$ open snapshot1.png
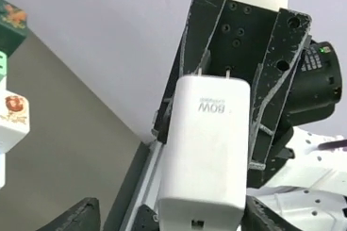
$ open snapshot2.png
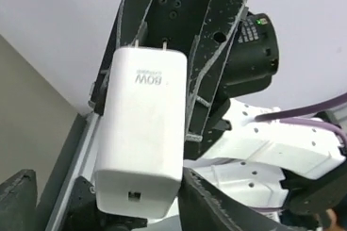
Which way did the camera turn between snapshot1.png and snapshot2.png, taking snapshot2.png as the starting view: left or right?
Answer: left
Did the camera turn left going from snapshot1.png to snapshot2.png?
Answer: no
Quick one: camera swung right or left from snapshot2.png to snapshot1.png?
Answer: left
